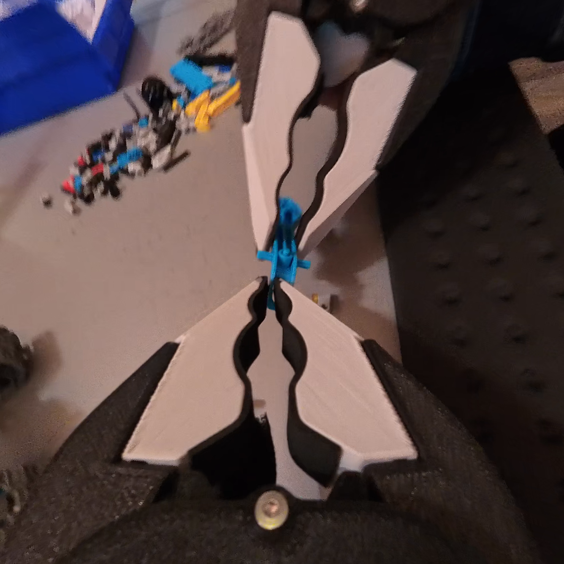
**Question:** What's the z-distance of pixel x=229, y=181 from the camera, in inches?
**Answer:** 11.0 in

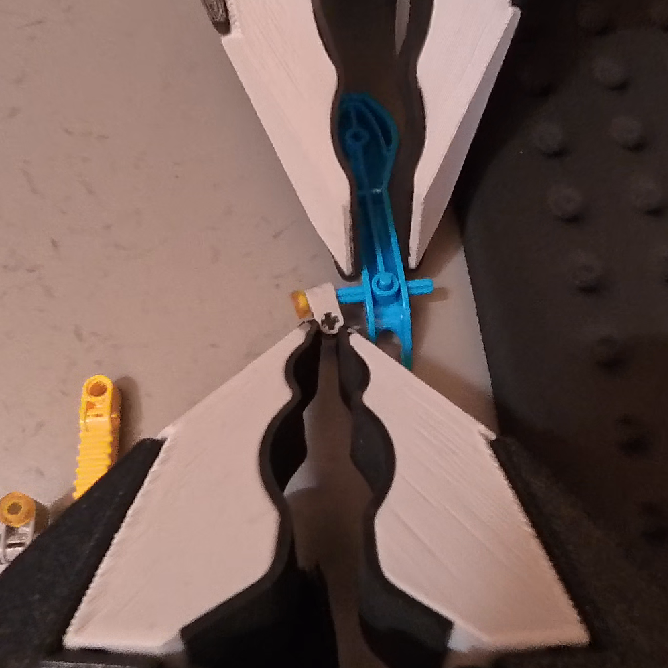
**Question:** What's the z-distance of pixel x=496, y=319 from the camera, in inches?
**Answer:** 6.0 in

